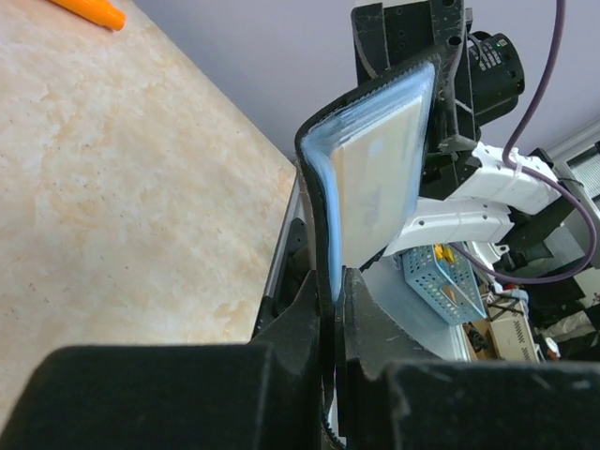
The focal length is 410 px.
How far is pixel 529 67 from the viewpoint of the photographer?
65.5cm

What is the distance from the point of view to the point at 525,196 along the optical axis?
48.5 centimetres

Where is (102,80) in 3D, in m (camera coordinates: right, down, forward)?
(-0.227, -0.168, 0.488)

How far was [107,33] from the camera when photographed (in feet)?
1.772

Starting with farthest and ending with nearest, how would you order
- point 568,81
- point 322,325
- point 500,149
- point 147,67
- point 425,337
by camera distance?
1. point 425,337
2. point 568,81
3. point 147,67
4. point 500,149
5. point 322,325

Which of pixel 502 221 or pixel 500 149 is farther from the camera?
pixel 502 221

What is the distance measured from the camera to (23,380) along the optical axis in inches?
11.02

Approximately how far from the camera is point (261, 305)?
0.490 metres

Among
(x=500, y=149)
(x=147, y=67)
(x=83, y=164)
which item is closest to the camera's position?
(x=83, y=164)

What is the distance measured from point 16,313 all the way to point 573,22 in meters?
0.800

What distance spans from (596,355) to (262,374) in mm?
4687

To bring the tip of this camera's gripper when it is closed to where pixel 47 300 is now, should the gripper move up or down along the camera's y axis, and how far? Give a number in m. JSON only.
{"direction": "down", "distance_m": 0.037}

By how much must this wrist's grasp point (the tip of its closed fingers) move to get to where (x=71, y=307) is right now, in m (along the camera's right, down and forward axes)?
(-0.189, 0.045, 0.178)

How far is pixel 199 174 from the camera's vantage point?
1.744 ft

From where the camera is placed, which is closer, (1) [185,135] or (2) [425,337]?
(1) [185,135]

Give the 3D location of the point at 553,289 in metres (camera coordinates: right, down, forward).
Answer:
(2.637, 0.669, 3.968)

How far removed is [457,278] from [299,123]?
0.570 m

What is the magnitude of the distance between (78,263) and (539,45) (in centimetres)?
72.2

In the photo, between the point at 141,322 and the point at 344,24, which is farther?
the point at 344,24

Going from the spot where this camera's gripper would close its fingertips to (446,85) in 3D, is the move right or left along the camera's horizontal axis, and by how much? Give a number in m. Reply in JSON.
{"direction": "right", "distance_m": 0.062}

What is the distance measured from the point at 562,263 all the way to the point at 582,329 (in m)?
0.701

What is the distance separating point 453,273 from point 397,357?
3.359 feet

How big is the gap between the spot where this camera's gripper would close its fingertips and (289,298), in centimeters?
37.9

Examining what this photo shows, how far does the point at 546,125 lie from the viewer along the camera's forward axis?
712 mm

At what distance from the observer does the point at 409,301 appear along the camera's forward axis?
2.678 feet

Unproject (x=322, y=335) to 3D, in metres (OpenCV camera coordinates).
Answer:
(0.006, 0.026, 0.095)

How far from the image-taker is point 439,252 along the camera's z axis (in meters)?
1.034
